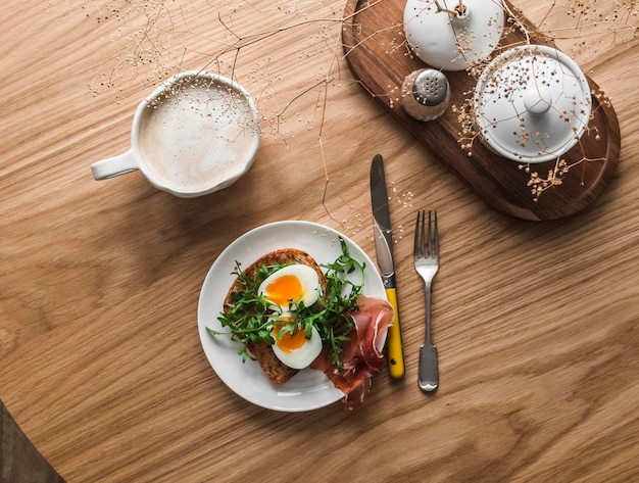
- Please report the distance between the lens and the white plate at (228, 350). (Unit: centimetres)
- about 89.2 centimetres
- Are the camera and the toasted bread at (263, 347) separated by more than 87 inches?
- no
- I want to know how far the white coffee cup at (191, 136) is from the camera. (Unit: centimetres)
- about 87.6 centimetres
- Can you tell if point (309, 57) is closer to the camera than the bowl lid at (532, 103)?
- no
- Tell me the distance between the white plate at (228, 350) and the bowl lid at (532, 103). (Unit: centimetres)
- about 36.2 centimetres
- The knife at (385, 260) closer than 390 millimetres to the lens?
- no
